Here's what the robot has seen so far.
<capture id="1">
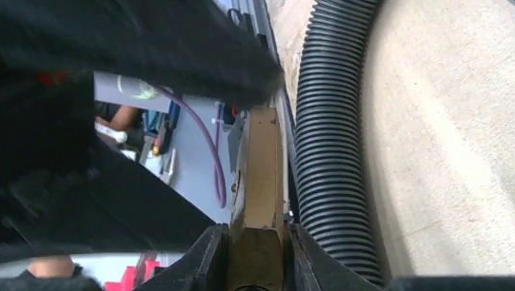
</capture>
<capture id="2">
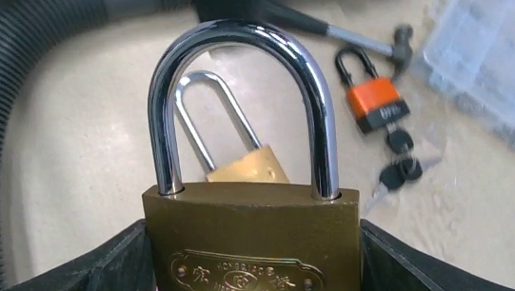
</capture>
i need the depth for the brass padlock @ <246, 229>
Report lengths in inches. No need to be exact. 5 in.
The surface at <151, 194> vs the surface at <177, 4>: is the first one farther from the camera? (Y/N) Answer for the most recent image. N.
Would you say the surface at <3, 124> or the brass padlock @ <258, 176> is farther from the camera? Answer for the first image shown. The surface at <3, 124>.
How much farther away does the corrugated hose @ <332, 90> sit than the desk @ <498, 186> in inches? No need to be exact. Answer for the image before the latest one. 4 in.
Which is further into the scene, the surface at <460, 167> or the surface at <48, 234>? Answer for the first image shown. The surface at <460, 167>.
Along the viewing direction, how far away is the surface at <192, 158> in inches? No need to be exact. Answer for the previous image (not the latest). 31 in.
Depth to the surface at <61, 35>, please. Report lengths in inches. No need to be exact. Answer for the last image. 12 in.
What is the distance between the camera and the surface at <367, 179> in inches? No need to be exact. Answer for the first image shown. 12 in.
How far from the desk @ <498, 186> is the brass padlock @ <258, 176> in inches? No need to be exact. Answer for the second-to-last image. 5 in.
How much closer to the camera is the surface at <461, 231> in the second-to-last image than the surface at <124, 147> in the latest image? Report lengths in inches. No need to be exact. 4 in.
